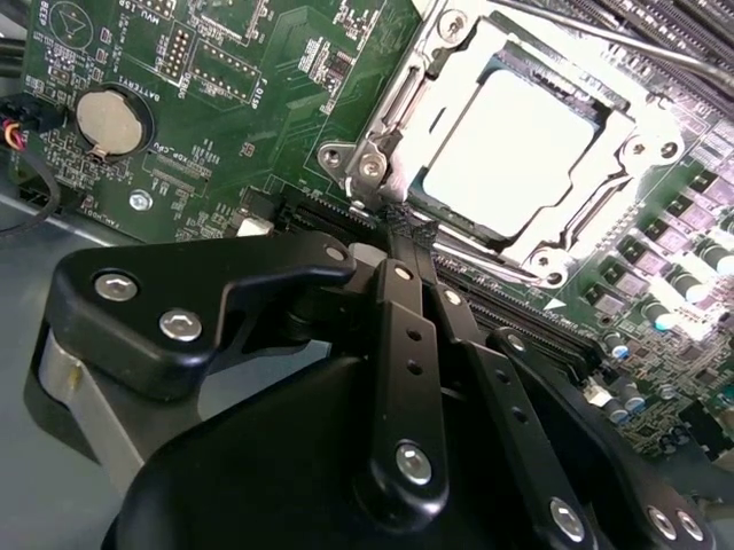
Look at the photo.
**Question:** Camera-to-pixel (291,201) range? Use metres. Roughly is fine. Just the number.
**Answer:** 0.15

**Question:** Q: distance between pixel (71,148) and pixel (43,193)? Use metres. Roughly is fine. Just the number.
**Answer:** 0.02

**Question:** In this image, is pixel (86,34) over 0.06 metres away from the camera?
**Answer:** Yes

